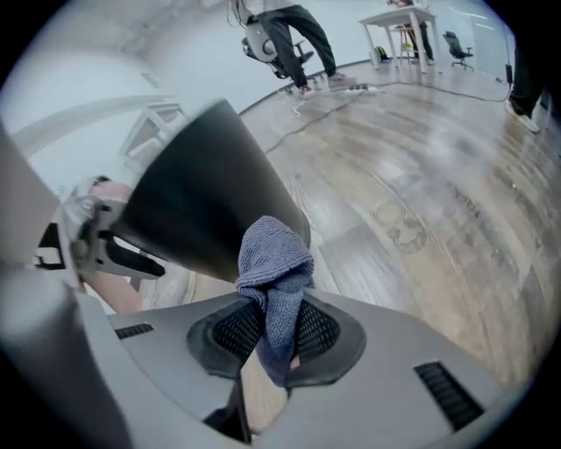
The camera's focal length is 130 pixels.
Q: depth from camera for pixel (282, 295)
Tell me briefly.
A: 76 mm.
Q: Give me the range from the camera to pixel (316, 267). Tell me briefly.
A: 232 mm, roughly.
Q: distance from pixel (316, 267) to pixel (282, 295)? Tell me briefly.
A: Estimated: 173 mm.
